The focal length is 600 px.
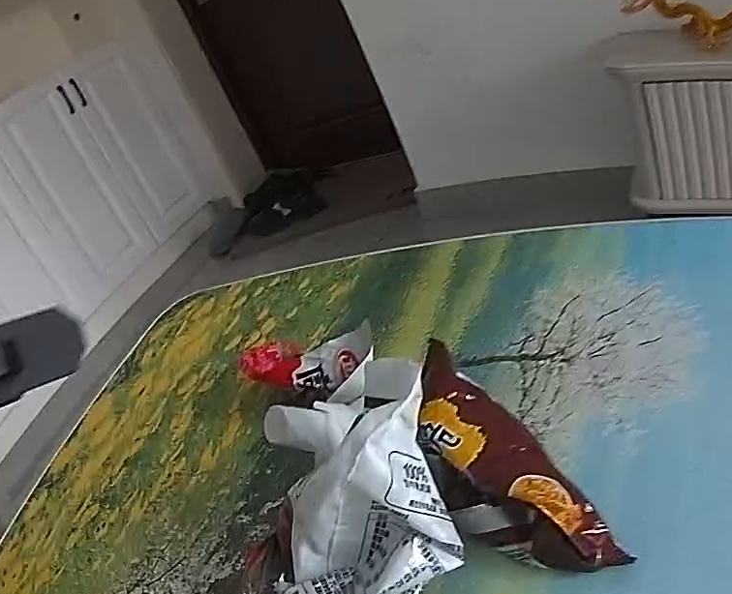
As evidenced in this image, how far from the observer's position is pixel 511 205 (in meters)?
1.46

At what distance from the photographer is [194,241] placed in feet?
7.80

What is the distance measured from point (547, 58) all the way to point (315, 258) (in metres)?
0.83

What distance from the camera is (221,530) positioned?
0.27 m

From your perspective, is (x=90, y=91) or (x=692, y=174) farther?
(x=90, y=91)

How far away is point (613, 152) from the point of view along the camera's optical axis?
1265 mm

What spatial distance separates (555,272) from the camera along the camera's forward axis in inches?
13.00

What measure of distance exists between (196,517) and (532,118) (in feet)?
4.09

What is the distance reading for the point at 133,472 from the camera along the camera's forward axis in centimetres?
34.6

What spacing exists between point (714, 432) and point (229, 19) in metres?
2.38

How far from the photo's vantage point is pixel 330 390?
289mm

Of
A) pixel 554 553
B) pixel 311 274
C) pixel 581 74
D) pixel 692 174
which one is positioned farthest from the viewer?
pixel 581 74

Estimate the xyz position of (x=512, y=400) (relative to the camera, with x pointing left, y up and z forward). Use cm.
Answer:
(-6.6, -4.5, 26.0)

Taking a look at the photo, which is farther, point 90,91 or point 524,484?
point 90,91

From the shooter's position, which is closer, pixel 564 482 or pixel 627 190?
pixel 564 482

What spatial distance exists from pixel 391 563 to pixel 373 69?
140.6cm

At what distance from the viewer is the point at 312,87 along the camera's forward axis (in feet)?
7.21

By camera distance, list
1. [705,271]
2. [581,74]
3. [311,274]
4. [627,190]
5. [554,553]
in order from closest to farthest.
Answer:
[554,553], [705,271], [311,274], [581,74], [627,190]

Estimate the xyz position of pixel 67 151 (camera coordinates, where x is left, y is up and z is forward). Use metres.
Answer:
(1.047, 0.577, 1.900)

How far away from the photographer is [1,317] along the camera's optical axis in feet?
5.44

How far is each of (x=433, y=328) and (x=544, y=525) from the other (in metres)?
0.17

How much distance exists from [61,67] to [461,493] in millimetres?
2251

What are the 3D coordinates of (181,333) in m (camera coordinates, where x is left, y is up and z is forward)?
(0.153, -0.024, 0.481)
